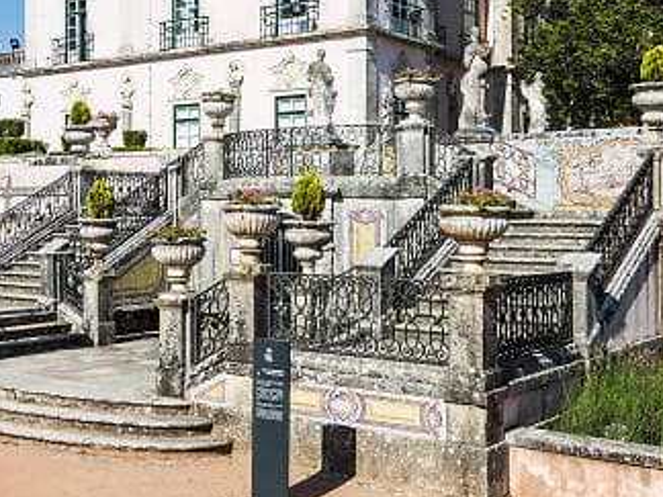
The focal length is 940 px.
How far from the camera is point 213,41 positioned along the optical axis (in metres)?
27.9

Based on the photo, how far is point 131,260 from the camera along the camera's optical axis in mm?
15464

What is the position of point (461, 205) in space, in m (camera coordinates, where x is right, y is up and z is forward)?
(1.18, 0.40, 8.67)

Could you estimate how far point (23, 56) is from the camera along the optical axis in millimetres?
32322

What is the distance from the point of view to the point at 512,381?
9.06m

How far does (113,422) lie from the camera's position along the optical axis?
10202mm

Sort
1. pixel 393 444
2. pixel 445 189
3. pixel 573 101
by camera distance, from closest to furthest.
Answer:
pixel 393 444 < pixel 445 189 < pixel 573 101

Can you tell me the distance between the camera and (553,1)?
22.7 metres

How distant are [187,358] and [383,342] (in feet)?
8.13

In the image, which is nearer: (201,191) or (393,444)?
(393,444)

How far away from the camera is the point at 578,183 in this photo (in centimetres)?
1489

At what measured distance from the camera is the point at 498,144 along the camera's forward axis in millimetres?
15435

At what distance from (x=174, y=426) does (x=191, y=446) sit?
29cm

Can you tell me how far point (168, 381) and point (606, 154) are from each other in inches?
306

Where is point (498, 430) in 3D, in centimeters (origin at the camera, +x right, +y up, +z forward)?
(150, -164, 883)

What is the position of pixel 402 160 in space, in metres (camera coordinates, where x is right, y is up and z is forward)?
(1.12, 1.42, 15.06)

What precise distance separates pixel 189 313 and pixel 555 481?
439 centimetres

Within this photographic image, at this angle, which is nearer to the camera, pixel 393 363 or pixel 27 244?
pixel 393 363

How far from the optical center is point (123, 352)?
13.9m

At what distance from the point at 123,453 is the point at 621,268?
616 cm

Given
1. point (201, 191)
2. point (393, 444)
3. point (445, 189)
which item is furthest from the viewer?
point (201, 191)

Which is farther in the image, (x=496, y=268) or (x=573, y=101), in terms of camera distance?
(x=573, y=101)

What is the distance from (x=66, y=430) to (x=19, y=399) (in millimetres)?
1005
